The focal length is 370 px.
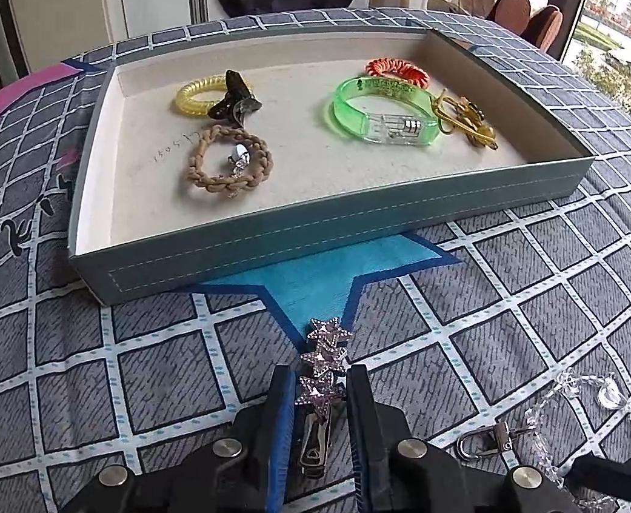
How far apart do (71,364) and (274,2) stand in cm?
129.7

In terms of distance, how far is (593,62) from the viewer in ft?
10.939

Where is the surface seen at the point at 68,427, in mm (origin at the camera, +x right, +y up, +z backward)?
(-97, -65, -112)

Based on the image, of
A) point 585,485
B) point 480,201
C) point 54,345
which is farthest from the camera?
point 480,201

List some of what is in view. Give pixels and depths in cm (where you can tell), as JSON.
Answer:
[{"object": "green bracelet", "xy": [378, 110]}, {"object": "bead chain", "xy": [548, 413]}, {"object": "orange coil", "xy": [397, 70], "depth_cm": 29.0}, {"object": "braided band", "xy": [227, 167]}, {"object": "star clip", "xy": [325, 359], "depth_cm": 13.4}, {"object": "gold keyring", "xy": [467, 120]}]

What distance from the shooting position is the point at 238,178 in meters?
0.175

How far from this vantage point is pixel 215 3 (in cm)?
99.5

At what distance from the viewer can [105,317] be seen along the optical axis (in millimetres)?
143

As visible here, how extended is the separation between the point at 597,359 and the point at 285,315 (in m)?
0.152

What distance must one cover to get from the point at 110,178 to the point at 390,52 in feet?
0.882

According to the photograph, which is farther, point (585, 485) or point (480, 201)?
point (480, 201)

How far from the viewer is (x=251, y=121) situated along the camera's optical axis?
0.751ft

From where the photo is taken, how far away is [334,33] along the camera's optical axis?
286mm

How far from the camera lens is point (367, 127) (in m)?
0.214

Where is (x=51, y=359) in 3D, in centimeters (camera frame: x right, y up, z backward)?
(-11.4, -4.2, -12.8)

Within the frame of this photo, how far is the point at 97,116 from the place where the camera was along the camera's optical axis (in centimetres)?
18.7

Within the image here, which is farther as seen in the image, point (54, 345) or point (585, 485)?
point (54, 345)

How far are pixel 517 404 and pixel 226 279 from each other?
0.441 ft
